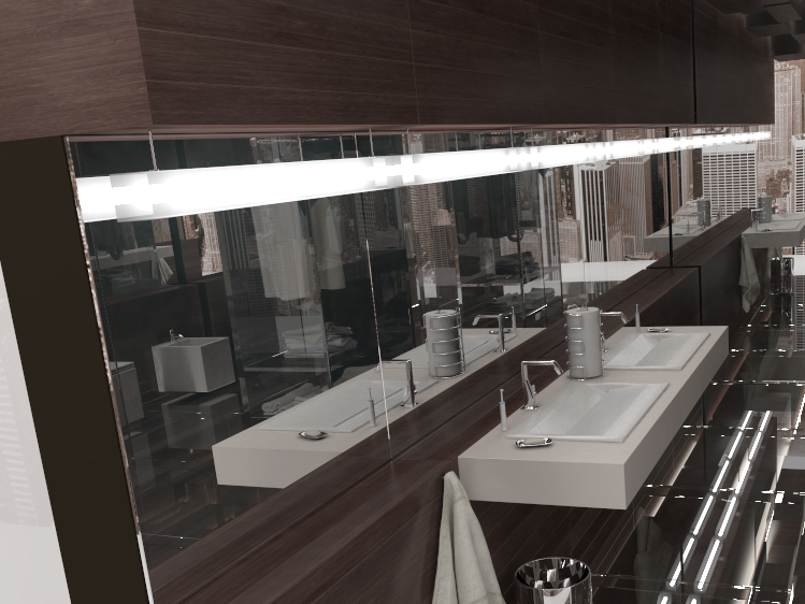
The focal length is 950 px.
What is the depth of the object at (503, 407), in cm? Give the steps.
Edges: (500, 389), (505, 432)
Physical span ≈ 13.4 cm
Span in pixels = √((505 − 500)² + (432 − 389)²) = 43 px
Depth = focal length × physical span / span in pixels = 950 × 13.4 / 43 = 296.0 cm
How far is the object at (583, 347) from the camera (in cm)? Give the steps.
Edges: (583, 306), (586, 378)
Physical span ≈ 26.7 cm
Span in pixels = √((586 − 583)² + (378 − 306)²) = 72 px
Depth = focal length × physical span / span in pixels = 950 × 26.7 / 72 = 352.3 cm
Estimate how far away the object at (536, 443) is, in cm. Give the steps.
Edges: (515, 444), (552, 441)
Physical span ≈ 11.0 cm
Span in pixels = √((552 − 515)² + (444 − 441)²) = 37 px
Depth = focal length × physical span / span in pixels = 950 × 11.0 / 37 = 282.4 cm
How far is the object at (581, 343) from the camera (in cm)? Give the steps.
Edges: (582, 306), (586, 378)
Physical span ≈ 26.9 cm
Span in pixels = √((586 − 582)² + (378 − 306)²) = 72 px
Depth = focal length × physical span / span in pixels = 950 × 26.9 / 72 = 354.9 cm
